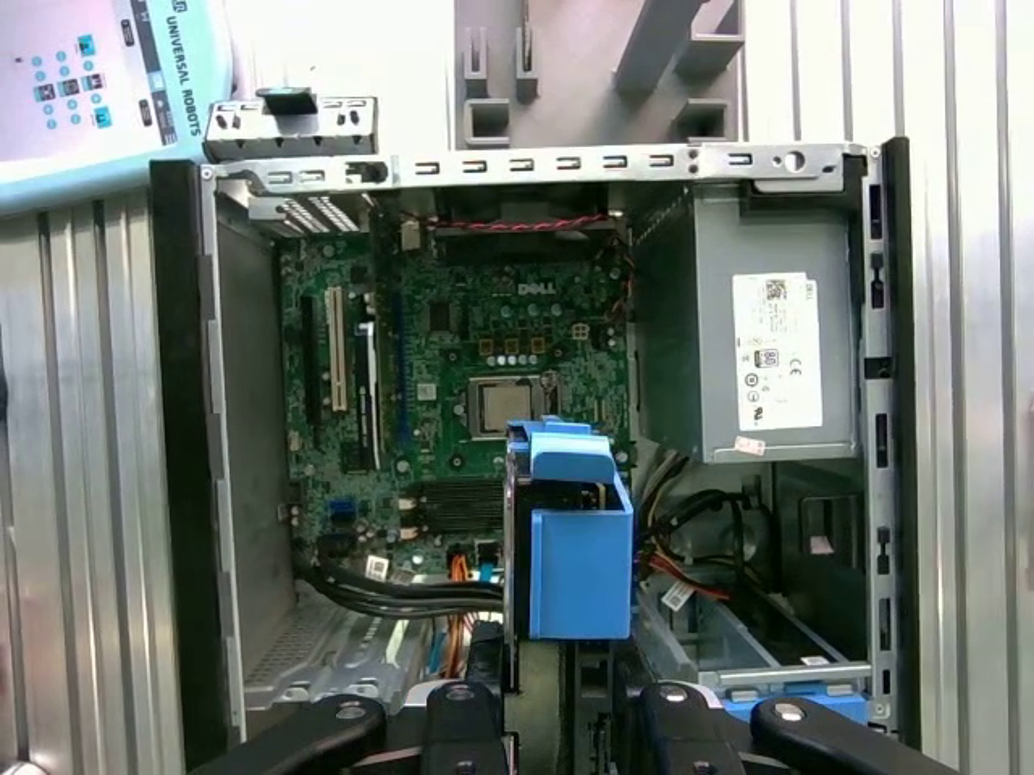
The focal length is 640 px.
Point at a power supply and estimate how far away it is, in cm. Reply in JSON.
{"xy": [776, 346], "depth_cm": 31.8}
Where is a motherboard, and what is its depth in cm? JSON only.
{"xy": [470, 372], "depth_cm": 45.4}
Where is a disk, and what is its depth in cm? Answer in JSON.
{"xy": [580, 557], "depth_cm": 12.2}
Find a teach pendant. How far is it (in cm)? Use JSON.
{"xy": [97, 83], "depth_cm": 43.1}
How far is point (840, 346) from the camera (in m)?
0.318
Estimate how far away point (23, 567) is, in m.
0.468
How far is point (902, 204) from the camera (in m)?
0.303
